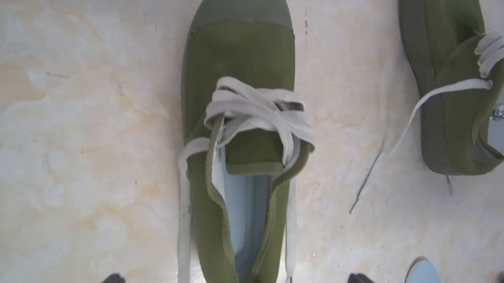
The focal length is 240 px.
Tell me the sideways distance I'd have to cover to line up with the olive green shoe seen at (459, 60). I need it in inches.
right: 9.7
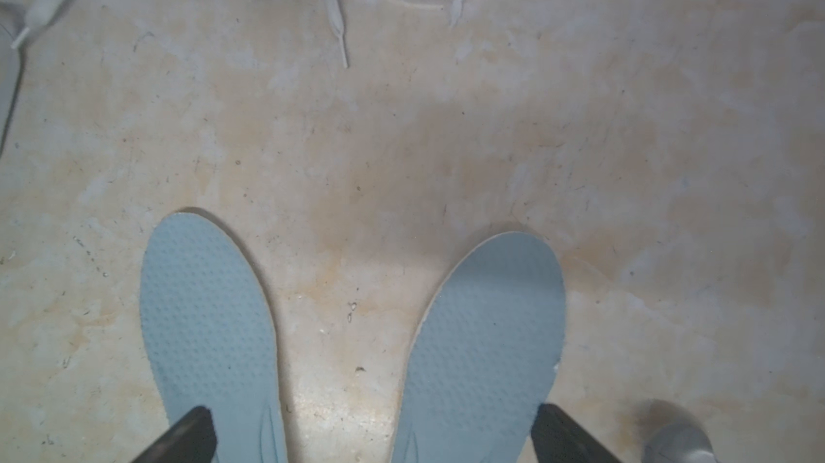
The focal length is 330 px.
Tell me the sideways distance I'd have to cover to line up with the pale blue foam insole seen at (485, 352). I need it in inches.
right: 2.5
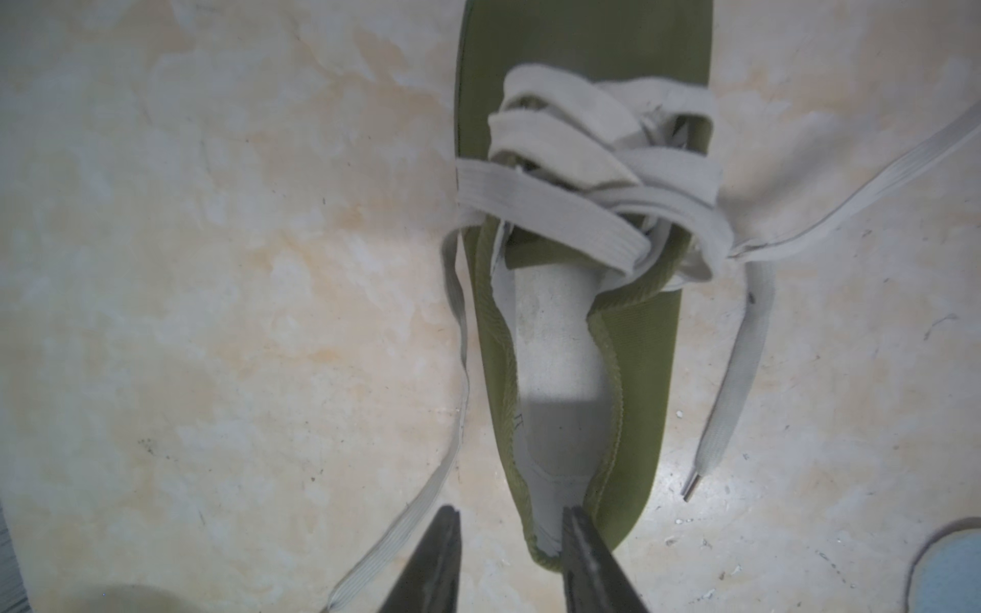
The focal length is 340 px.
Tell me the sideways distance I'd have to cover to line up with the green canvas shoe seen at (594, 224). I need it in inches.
right: 0.9
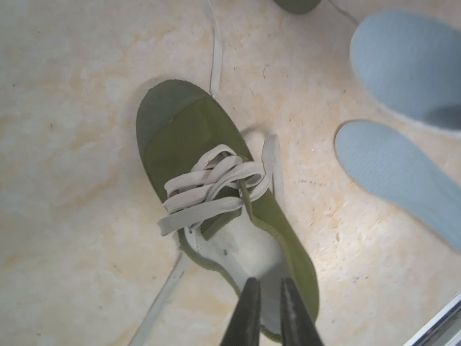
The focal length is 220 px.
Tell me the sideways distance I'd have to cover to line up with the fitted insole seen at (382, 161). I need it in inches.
right: 5.8
